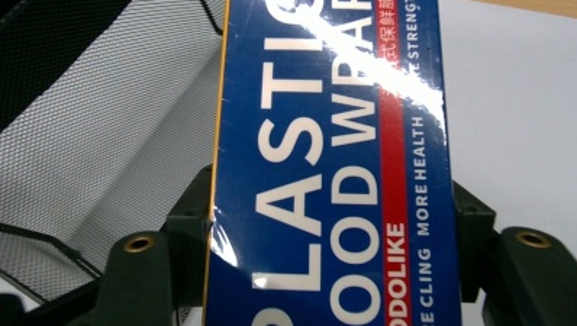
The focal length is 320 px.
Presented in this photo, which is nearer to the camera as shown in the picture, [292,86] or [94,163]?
[292,86]

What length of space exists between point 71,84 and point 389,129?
284mm

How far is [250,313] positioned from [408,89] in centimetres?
6.4

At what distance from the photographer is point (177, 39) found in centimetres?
33.2

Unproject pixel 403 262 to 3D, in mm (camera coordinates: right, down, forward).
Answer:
(25, 22, 68)

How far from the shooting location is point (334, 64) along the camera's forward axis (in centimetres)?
8.0

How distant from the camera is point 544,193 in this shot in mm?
251

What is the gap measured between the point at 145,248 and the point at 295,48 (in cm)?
5.9

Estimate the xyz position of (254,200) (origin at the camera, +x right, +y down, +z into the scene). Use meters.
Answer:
(-0.008, 0.009, 0.074)

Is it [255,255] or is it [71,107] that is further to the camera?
[71,107]

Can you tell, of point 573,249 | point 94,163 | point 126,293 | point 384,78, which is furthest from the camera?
point 94,163

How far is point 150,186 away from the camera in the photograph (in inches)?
12.70

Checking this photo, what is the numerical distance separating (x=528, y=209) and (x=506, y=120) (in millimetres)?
83

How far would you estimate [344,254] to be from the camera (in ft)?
0.228

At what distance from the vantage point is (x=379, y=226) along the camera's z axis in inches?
2.78

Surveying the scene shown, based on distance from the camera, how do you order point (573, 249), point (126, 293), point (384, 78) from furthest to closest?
1. point (573, 249)
2. point (384, 78)
3. point (126, 293)

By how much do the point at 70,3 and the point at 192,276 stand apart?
261 mm

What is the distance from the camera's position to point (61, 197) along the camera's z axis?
29.4 centimetres

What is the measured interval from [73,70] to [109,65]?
0.031 metres

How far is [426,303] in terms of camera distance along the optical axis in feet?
0.218

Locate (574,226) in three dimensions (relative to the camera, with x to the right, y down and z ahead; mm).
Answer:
(217, 48, 237)

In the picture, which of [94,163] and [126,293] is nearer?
[126,293]

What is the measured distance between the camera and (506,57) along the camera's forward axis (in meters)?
0.310
